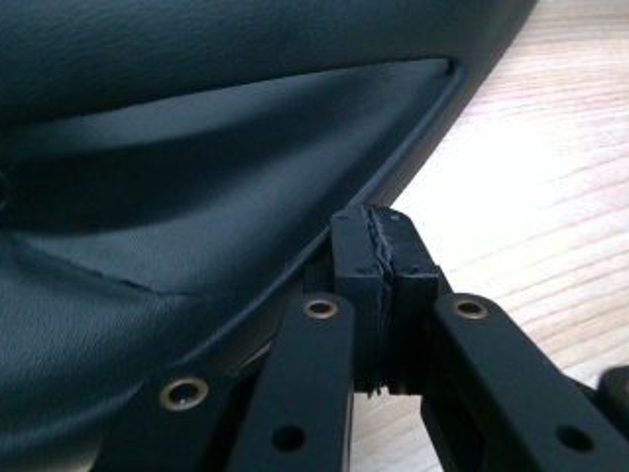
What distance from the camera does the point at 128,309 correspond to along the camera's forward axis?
0.096 m

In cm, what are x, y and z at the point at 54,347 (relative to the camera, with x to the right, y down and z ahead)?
(-5.5, 2.3, 9.0)

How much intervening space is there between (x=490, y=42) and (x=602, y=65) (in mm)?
58

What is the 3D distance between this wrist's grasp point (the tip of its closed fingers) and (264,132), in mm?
41

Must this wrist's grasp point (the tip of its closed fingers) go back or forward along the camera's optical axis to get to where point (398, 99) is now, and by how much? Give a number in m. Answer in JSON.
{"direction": "forward", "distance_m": 0.025}

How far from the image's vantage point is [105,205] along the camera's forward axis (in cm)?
10.1

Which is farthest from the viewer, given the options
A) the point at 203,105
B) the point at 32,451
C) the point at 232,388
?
the point at 203,105

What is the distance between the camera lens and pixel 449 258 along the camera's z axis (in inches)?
5.23

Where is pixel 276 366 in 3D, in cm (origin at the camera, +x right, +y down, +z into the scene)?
(-0.5, 1.9, 6.1)

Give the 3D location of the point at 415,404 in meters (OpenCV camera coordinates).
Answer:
(0.029, 0.048, 0.120)

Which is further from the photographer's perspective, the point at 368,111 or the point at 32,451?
the point at 368,111

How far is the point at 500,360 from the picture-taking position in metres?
0.061

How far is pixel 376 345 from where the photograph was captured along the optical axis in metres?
0.081

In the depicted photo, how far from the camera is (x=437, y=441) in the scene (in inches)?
2.94

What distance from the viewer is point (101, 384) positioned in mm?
92

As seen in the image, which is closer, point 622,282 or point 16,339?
point 16,339

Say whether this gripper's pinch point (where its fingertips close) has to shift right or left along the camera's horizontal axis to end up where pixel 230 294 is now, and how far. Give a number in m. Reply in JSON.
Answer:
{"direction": "left", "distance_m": 0.033}

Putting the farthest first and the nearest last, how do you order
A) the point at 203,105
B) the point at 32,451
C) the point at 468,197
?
the point at 468,197 → the point at 203,105 → the point at 32,451

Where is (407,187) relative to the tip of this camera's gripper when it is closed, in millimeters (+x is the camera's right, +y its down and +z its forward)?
(16, -17, 19)

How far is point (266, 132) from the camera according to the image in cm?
11.9

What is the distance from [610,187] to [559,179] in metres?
0.021

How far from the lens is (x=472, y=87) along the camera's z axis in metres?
0.150

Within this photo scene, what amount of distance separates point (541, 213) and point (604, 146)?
0.042 m

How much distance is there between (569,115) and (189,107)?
13.6 cm

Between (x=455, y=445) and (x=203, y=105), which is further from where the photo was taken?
(x=203, y=105)

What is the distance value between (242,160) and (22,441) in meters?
0.079
